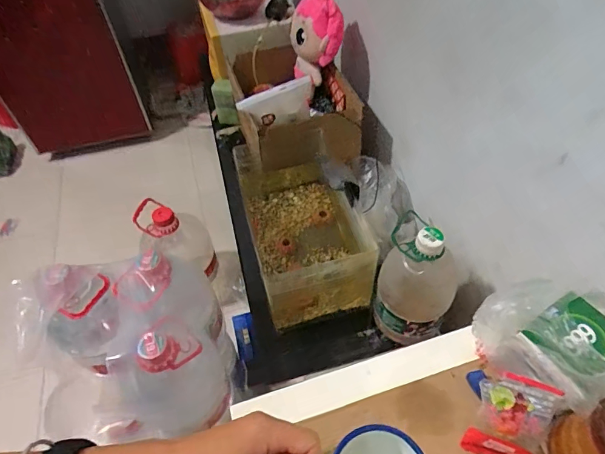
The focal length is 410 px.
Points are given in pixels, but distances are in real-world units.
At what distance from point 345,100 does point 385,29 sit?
1.205ft

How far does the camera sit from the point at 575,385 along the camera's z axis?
14.99 inches

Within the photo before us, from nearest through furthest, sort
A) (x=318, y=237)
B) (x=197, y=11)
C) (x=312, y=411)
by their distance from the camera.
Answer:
(x=312, y=411), (x=318, y=237), (x=197, y=11)

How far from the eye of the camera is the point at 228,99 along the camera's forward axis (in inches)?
53.26

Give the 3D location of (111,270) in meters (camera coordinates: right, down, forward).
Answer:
(-0.356, 0.080, 0.769)

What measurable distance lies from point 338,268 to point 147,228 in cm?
67.8

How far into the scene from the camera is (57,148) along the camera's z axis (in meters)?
2.15

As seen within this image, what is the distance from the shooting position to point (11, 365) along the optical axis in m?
1.53

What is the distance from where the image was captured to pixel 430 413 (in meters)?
0.44

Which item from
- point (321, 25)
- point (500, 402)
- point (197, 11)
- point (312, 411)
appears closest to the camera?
point (500, 402)

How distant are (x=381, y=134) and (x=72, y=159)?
1.61m

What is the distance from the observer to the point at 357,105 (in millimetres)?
1087

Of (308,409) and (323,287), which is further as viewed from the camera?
(323,287)

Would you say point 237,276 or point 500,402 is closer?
point 500,402

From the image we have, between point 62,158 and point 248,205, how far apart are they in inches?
55.53

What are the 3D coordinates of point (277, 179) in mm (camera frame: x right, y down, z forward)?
(-68, -129, 1109)

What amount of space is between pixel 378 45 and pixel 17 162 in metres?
1.89

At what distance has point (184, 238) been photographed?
139.5 cm

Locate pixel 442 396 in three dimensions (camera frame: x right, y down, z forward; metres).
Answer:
(0.153, 0.186, 0.452)

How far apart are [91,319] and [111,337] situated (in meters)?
0.05

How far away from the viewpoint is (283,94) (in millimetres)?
1057

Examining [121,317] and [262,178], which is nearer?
[121,317]

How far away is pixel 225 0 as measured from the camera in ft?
4.00
